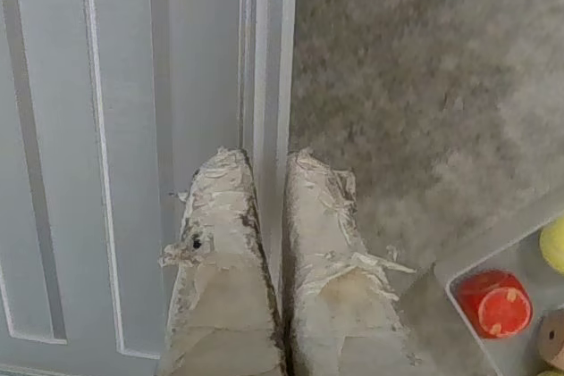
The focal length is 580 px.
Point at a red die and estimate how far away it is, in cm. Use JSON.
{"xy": [490, 293], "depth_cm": 49.8}
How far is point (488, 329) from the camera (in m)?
0.50
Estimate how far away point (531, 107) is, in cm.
52.4
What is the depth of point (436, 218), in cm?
54.2
